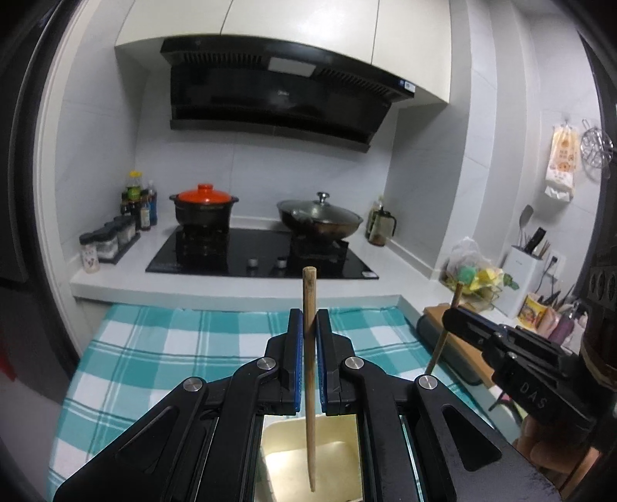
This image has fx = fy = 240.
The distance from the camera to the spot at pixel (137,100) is 0.659 m.
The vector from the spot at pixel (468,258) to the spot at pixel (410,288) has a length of 0.267 m.
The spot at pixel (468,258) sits 0.741 m from the camera.
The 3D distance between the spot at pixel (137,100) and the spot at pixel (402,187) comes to 1.290 m.
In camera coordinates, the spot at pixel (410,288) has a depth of 0.764 m.
